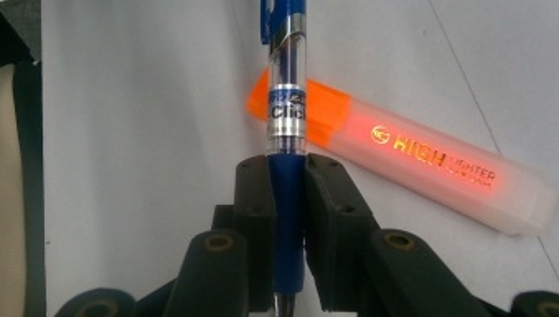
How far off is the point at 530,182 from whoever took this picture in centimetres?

13.2 cm

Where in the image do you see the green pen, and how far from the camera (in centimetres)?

This image doesn't seem to have a green pen in it.

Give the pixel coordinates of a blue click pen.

286,66

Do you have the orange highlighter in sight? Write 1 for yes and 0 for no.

1

